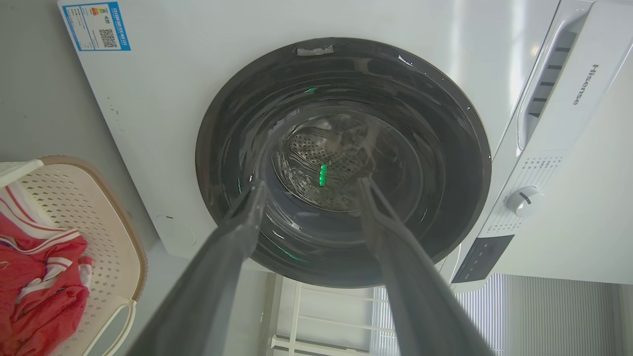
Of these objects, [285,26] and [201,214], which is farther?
[201,214]

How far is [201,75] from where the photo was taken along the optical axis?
39.2 cm

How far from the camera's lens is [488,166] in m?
0.365

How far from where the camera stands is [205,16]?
0.349 m

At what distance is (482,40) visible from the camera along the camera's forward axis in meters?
0.309

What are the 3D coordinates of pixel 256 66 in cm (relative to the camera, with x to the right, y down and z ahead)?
(-8.5, -14.4, 34.2)

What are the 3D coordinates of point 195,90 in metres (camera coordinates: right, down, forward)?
(-0.206, -0.133, 0.406)

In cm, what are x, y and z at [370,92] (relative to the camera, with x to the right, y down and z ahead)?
(7.7, -11.0, 34.8)

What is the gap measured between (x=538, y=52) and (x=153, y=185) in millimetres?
727

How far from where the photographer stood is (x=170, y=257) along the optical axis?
2.317 feet

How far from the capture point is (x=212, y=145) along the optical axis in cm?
41.3

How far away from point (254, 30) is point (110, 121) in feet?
1.215

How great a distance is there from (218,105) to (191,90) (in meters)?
0.075

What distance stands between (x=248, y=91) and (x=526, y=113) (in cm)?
41.4

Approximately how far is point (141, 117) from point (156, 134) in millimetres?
38

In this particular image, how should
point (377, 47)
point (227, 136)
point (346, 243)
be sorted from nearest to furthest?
point (377, 47) < point (227, 136) < point (346, 243)

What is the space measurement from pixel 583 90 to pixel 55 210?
32.65 inches

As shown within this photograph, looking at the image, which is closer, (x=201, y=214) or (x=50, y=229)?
(x=50, y=229)

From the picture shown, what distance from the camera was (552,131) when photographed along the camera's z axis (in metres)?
0.360

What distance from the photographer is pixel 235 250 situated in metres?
0.078

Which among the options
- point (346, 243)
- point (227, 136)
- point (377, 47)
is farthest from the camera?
point (346, 243)

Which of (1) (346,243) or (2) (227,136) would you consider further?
(1) (346,243)

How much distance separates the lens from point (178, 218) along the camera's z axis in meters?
0.577
